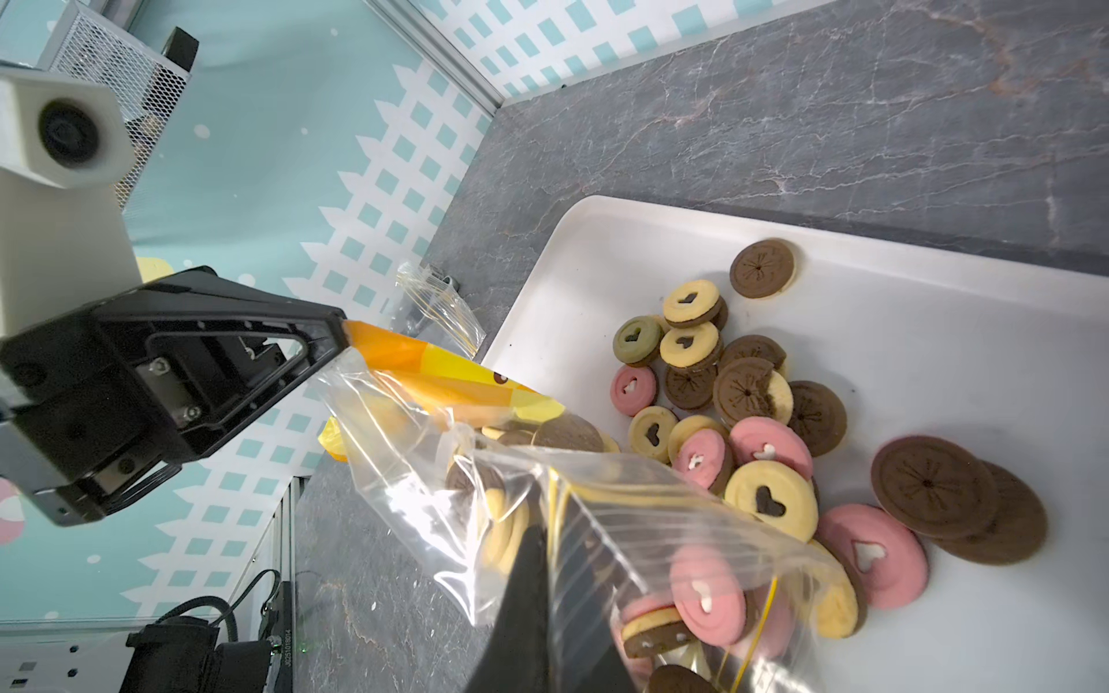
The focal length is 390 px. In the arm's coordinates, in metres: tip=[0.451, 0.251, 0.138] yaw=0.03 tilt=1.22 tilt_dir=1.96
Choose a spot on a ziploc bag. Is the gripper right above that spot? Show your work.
Ziploc bag: pixel (464, 412)
Going straight down, the gripper lands at: (700, 583)
Error right in the picture ≈ -0.049 m
Error up in the picture ≈ 0.053 m
Picture right, in the arm's axes = (cos(yaw), sin(yaw)) = (cos(0.03), sin(0.03)) = (1.000, 0.030)
Picture up, in the arm's axes = (-sin(yaw), cos(yaw)) = (-0.030, 1.000)
Move = error right × picture right + error up × picture up = -0.049 × (1.000, 0.030) + 0.053 × (-0.030, 1.000) = (-0.051, 0.052) m
Goal = tip + move = (0.451, 0.251) + (-0.051, 0.052) = (0.400, 0.303) m
Distance to move = √((-0.051)² + 0.052²) = 0.073 m
Lined up (within 0.02 m)? 0.073 ≥ 0.02, so no
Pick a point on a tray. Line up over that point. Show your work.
Tray: pixel (960, 347)
Going straight down, the gripper lands at: (700, 583)
Error right in the picture ≈ 0.102 m
Error up in the picture ≈ 0.069 m
Picture right, in the arm's axes = (cos(yaw), sin(yaw)) = (cos(0.03), sin(0.03)) = (1.000, 0.030)
Picture up, in the arm's axes = (-sin(yaw), cos(yaw)) = (-0.030, 1.000)
Move = error right × picture right + error up × picture up = 0.102 × (1.000, 0.030) + 0.069 × (-0.030, 1.000) = (0.100, 0.072) m
Goal = tip + move = (0.451, 0.251) + (0.100, 0.072) = (0.551, 0.323) m
Distance to move = √(0.100² + 0.072²) = 0.123 m
Lined up before moving (within 0.02 m)? 0.123 ≥ 0.02, so no
